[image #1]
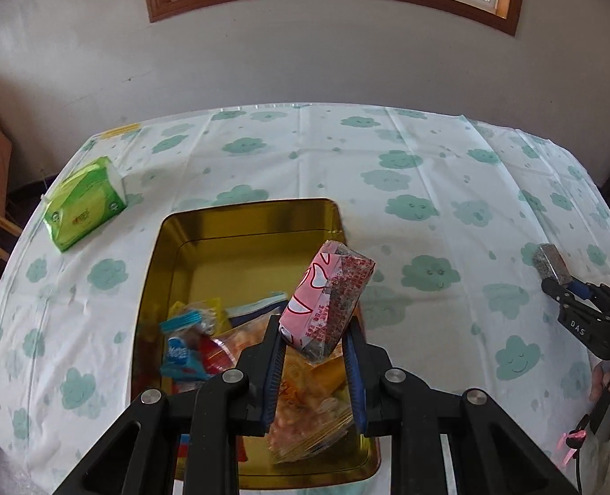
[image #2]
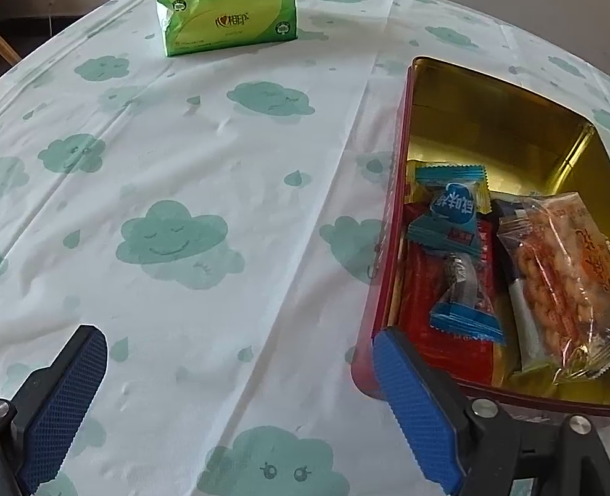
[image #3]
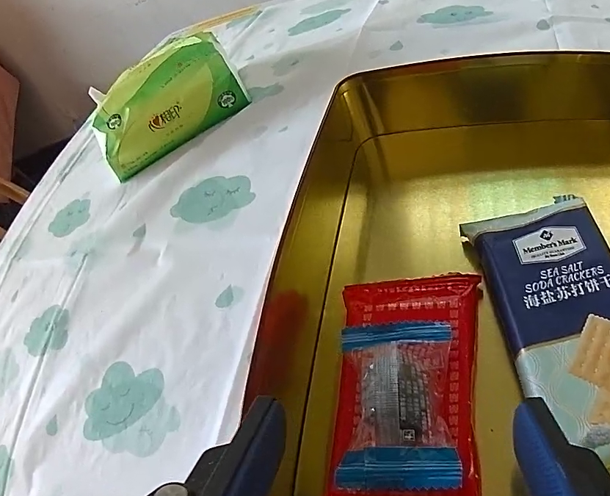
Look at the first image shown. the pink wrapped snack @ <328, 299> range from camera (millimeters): 106
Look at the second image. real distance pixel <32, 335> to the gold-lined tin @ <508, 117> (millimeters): 378
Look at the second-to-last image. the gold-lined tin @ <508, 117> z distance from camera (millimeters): 275
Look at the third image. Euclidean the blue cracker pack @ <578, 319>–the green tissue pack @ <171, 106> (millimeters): 330
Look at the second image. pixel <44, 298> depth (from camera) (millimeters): 184
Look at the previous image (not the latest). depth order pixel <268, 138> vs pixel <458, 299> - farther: pixel <268, 138>
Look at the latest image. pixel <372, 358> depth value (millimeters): 152
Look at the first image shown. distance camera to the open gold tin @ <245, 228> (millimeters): 273
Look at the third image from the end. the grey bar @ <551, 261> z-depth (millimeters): 231
